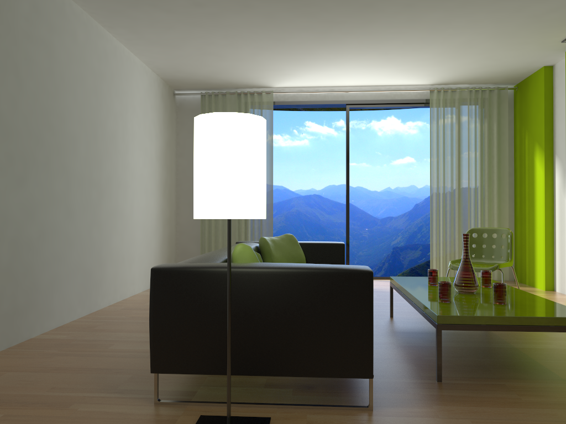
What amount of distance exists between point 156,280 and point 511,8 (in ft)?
12.4

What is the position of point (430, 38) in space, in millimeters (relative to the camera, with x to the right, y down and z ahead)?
(1461, -1725, 4863)

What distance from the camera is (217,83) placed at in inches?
257

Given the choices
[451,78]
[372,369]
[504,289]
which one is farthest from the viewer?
[451,78]

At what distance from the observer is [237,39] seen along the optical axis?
4.90 meters

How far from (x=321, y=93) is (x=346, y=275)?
4.93 meters

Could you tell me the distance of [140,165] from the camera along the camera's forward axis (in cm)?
557

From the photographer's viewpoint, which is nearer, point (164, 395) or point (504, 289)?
point (164, 395)

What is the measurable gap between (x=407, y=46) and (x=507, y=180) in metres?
2.53

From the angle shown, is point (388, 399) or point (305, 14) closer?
point (388, 399)

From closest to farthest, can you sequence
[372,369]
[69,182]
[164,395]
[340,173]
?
1. [372,369]
2. [164,395]
3. [69,182]
4. [340,173]

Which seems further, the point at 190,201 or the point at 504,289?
the point at 190,201

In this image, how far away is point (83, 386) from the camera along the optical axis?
2465 mm

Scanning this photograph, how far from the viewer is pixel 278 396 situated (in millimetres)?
2330

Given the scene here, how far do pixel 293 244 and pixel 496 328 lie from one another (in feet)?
6.95

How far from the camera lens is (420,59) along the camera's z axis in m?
5.53

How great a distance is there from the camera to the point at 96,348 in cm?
318

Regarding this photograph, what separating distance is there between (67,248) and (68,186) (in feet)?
1.62

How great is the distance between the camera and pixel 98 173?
4503mm

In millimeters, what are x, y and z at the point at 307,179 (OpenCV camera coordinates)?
(651, -870, 12971)

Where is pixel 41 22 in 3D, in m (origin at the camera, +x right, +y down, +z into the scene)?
(-1.76, -1.38, 3.57)

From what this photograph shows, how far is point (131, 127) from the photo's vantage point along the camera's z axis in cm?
529

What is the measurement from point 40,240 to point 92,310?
1067 millimetres
